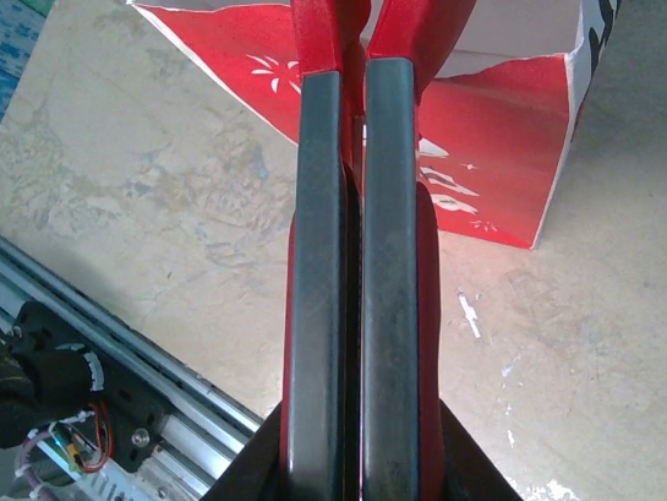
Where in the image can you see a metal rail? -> (162, 376)
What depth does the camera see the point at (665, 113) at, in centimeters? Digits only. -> 30.7
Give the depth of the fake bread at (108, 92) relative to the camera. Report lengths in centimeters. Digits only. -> Not found.
